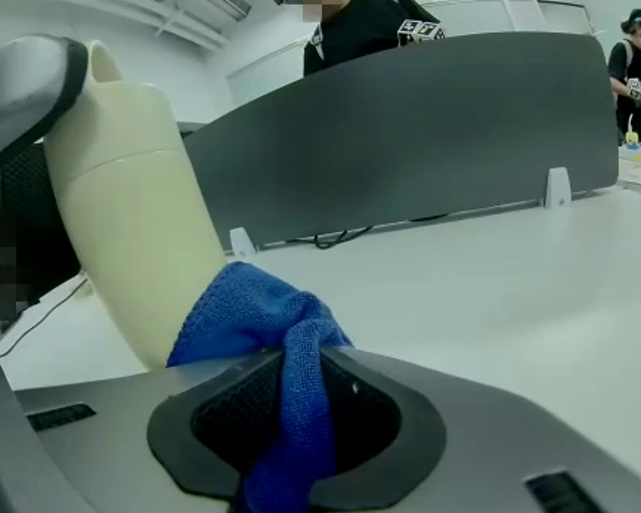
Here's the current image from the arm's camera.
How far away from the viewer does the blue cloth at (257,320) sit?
about 4.2 inches
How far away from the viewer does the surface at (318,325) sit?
about 4.2 inches
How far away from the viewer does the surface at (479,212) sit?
about 12.5 inches
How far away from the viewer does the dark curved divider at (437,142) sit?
about 10.6 inches
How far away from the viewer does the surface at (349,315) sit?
about 8.7 inches
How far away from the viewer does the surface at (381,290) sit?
about 9.4 inches
